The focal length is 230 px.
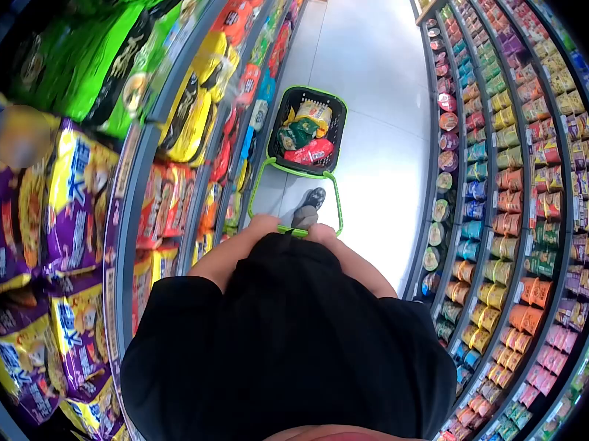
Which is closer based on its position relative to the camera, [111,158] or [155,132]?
[111,158]

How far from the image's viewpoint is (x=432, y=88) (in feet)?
4.994

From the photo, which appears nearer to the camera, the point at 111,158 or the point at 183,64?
the point at 111,158

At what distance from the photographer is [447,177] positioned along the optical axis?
54.17 inches

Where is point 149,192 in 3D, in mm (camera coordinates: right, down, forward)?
(-291, -59, 386)

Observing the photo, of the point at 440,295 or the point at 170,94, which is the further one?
the point at 440,295

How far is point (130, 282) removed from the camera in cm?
32.1

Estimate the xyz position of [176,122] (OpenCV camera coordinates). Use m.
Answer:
(-0.240, -0.206, 0.391)

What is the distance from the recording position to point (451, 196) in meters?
1.455

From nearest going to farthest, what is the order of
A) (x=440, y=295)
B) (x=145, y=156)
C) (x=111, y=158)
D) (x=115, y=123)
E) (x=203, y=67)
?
(x=115, y=123) < (x=111, y=158) < (x=145, y=156) < (x=203, y=67) < (x=440, y=295)

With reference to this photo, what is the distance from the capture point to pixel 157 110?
0.984 ft

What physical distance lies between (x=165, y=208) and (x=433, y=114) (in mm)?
2053

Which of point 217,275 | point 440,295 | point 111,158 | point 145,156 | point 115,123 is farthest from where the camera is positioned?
point 440,295

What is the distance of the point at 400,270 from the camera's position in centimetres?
172.7

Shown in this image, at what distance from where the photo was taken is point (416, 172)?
1675mm

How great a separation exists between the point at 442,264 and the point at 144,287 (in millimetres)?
1706

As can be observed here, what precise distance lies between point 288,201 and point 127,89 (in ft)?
4.349

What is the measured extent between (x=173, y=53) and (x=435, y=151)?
185.4 centimetres

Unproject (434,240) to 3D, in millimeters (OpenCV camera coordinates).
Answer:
(1031, 139, 1432)

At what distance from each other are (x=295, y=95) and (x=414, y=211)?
4.196ft

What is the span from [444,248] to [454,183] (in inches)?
19.19

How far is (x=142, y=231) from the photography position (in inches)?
15.35

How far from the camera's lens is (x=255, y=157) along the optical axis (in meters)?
1.327
